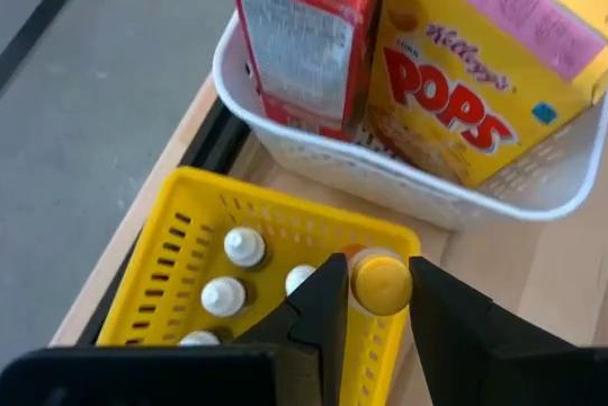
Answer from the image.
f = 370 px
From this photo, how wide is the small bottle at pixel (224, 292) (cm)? 1.9 cm.
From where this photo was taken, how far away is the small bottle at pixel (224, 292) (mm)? 162 mm.
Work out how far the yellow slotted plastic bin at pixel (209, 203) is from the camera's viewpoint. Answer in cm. 17.9 cm.
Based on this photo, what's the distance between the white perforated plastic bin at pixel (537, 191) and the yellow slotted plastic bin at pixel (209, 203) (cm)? 15.1 cm.
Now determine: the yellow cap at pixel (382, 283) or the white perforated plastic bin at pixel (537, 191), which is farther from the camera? The white perforated plastic bin.
